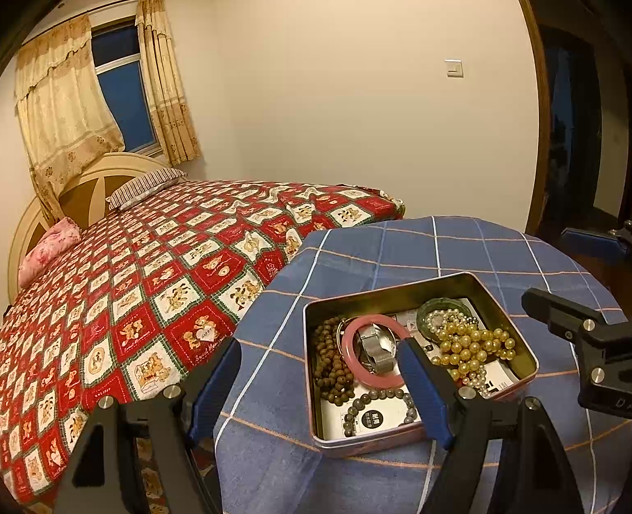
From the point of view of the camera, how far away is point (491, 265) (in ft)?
1.054

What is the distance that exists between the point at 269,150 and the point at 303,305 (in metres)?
2.009

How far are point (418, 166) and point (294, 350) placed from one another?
1.379 metres

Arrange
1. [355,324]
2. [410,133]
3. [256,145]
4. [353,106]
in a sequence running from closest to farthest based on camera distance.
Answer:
1. [355,324]
2. [410,133]
3. [353,106]
4. [256,145]

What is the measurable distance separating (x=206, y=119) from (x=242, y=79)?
514 mm

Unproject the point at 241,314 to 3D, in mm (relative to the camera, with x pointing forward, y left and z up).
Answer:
(347, 108, -83)

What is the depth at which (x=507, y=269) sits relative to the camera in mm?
306

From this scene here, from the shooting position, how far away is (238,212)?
629 mm

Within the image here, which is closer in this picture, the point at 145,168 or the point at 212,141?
the point at 145,168

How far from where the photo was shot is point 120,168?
1.474 m

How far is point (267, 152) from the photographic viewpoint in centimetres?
205.2

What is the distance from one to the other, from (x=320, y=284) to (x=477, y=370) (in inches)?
9.05

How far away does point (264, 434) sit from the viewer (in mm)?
176

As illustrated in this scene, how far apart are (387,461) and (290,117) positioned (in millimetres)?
1983

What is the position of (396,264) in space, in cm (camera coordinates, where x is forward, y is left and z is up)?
(36.4, -12.1, -1.0)

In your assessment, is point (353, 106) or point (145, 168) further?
point (145, 168)

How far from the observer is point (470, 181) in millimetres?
1149

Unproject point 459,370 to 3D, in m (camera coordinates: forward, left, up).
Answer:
(0.188, -0.133, -0.102)

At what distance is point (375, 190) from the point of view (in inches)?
27.39

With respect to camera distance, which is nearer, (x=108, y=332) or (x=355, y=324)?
(x=355, y=324)

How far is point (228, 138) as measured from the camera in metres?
2.197

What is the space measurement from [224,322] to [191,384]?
27.9 cm

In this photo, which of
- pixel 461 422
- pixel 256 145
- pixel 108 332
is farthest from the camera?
pixel 256 145
